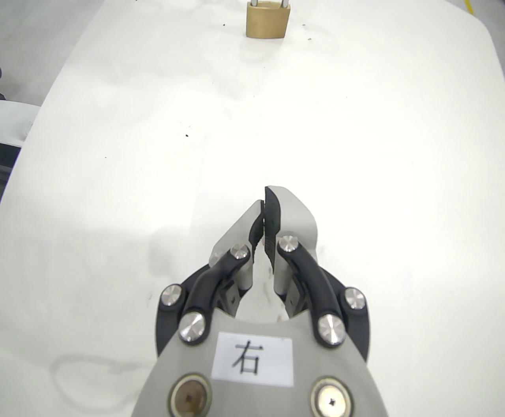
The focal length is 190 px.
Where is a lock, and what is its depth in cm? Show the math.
Position in the image: (269, 21)
Endpoints: (246, 19), (288, 19)
Size in pixels = 288 - 246 = 42 px
True size: about 4.4 cm
Depth = focal length * true size / size in pixels = 190 * 4.4 / 42 = 19.9 cm
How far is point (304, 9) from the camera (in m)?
0.22
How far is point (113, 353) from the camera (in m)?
0.13
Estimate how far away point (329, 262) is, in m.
0.16
